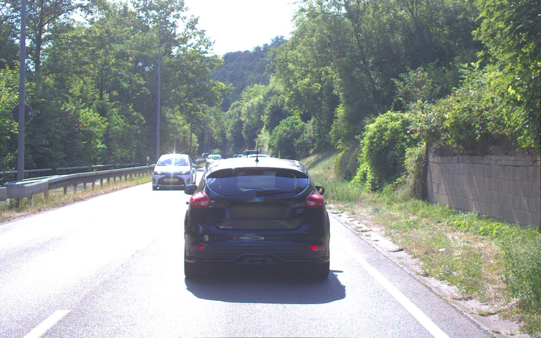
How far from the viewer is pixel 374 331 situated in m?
8.36

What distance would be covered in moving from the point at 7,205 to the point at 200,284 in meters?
11.7

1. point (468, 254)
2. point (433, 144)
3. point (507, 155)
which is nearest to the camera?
point (468, 254)

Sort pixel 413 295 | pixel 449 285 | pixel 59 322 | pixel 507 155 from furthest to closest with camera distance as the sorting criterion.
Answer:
pixel 507 155 > pixel 449 285 > pixel 413 295 > pixel 59 322

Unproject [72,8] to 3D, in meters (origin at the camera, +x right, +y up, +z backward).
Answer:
(-10.56, 8.36, -51.87)

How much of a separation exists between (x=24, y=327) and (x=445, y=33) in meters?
46.2

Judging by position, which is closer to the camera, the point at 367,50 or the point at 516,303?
the point at 516,303

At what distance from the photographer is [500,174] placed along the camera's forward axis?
1926 centimetres

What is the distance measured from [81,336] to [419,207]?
60.3 feet

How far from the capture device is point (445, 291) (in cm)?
1092

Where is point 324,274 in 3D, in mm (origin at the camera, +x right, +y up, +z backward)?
(668, -1284, -11476)

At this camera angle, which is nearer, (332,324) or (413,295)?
(332,324)

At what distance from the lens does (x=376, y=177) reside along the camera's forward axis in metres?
34.5

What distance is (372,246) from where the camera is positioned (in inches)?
629

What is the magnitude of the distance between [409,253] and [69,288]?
6.00 m

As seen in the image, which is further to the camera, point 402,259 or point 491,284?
point 402,259

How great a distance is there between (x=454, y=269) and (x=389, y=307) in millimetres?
2773

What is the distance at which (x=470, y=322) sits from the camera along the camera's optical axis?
886 centimetres

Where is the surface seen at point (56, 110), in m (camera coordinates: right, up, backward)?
(-9.58, 2.48, -43.60)

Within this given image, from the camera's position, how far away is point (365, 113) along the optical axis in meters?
48.4

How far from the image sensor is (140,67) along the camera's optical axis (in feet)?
258

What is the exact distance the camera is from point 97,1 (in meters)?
52.8

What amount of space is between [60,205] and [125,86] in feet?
162
